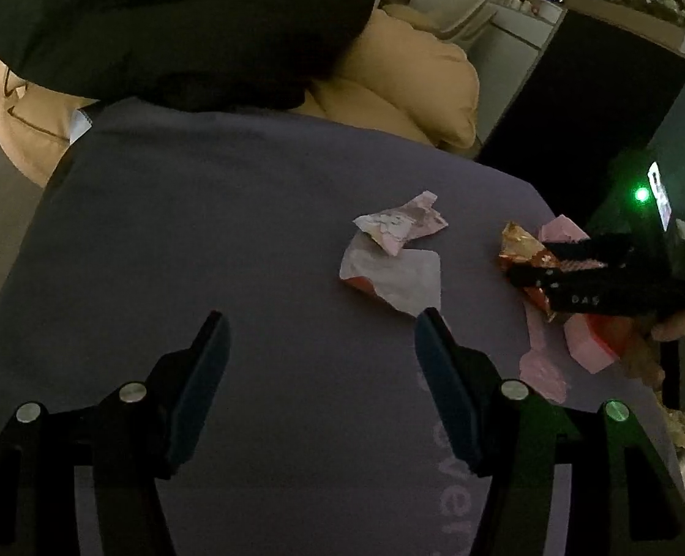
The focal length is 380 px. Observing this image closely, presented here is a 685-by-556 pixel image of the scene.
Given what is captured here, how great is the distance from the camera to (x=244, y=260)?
8.79 inches

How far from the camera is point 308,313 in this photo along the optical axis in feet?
0.708

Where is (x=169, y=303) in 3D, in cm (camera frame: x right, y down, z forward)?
(-9.1, 1.5, 18.5)

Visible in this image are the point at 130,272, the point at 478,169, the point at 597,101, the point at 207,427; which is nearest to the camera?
the point at 207,427

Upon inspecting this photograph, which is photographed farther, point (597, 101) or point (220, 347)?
point (597, 101)

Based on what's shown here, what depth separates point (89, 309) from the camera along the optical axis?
0.161m

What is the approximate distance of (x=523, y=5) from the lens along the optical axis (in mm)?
2179

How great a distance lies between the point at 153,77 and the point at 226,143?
9.8 cm

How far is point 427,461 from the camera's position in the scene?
0.583ft

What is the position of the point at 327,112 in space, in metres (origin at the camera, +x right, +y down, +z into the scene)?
(-0.020, -0.232, 0.493)

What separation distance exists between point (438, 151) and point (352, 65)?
25.5 cm

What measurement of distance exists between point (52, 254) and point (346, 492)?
20.0 cm

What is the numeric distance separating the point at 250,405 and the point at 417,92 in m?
0.497

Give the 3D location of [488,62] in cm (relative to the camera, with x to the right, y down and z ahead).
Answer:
(111.8, -154.7, 229.8)

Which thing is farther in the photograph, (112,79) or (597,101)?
(597,101)

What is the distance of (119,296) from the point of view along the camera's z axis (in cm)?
17.4

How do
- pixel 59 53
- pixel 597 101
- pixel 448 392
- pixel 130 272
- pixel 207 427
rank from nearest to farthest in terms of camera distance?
1. pixel 448 392
2. pixel 207 427
3. pixel 130 272
4. pixel 59 53
5. pixel 597 101

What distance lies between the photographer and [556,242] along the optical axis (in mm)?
316

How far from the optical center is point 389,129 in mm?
494

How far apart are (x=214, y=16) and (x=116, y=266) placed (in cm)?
28.1

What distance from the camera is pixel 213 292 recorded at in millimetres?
200

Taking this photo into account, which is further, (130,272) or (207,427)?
(130,272)

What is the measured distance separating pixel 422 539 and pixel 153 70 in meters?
0.391
